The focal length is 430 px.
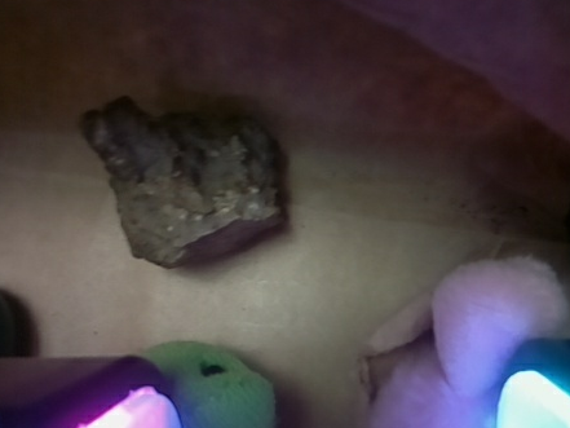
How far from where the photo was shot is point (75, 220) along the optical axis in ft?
0.331

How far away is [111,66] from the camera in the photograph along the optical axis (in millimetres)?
95

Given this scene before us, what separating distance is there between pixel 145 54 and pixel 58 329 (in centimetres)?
6.4

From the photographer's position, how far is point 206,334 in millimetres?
96

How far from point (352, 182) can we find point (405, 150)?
0.015 m

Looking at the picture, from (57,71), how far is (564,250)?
0.414 ft

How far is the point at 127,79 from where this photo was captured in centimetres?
9.7

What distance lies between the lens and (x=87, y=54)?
9.4cm

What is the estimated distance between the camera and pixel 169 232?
0.077 metres

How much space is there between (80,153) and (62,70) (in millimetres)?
19

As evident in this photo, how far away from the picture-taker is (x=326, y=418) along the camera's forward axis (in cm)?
9.2

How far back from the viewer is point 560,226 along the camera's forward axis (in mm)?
99

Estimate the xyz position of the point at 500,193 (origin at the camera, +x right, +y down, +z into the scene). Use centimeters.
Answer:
(5.2, -0.5, 10.0)

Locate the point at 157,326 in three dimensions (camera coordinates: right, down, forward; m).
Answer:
(-0.029, 0.025, 0.096)

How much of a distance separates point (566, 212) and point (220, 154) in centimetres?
8.3

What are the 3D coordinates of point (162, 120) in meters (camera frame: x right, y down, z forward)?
(-0.023, -0.018, 0.083)

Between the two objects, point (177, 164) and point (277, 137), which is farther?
point (277, 137)

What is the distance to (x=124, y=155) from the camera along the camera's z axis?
0.075 m

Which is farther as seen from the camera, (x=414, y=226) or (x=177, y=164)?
(x=414, y=226)
